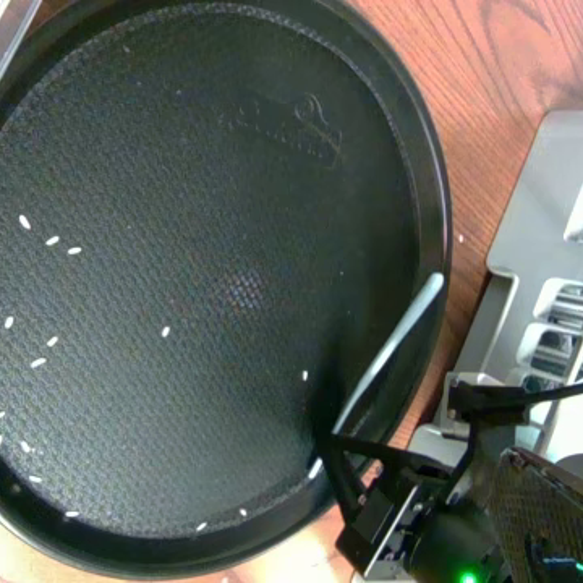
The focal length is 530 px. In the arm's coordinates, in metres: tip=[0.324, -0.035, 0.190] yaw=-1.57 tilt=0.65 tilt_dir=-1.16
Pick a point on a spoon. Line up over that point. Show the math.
Spoon: at (389, 347)
Spot straight below the gripper: (10, 291)
Gap right in the picture ≈ 0.258 m
Gap up in the picture ≈ -0.069 m
Picture right, in the arm's axes = (cos(yaw), sin(yaw)) = (cos(-1.57), sin(-1.57)) = (0.001, -1.000)
Picture up, in the arm's axes = (-sin(yaw), cos(yaw)) = (1.000, 0.001)
Move = gap right × picture right + gap up × picture up = 0.258 × (0.001, -1.000) + (-0.069) × (1.000, 0.001) = (-0.069, -0.258) m
New position = tip + move = (0.324, -0.035) + (-0.069, -0.258) = (0.255, -0.293) m
Distance to move = √((-0.069)² + (-0.258)²) = 0.267 m
Lined up before moving (within 0.02 m)? 0.267 ≥ 0.02, so no
